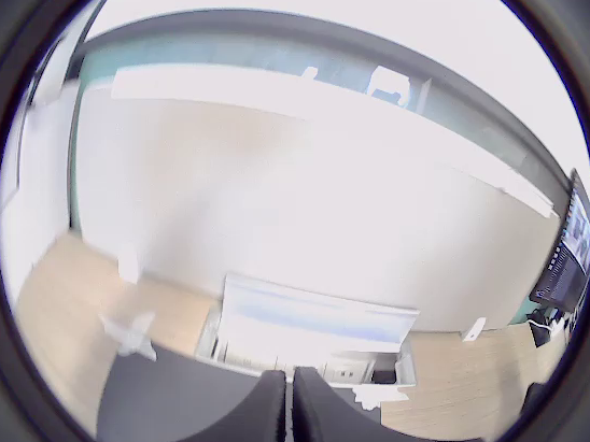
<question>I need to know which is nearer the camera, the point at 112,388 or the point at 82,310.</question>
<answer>point at 112,388</answer>
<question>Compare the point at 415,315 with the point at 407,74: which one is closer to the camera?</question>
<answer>point at 407,74</answer>
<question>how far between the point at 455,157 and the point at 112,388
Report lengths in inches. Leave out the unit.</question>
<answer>22</answer>
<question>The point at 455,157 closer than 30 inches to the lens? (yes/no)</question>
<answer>Yes</answer>
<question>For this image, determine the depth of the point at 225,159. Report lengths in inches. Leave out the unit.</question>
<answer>14</answer>
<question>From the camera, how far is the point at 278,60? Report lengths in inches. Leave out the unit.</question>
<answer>13</answer>
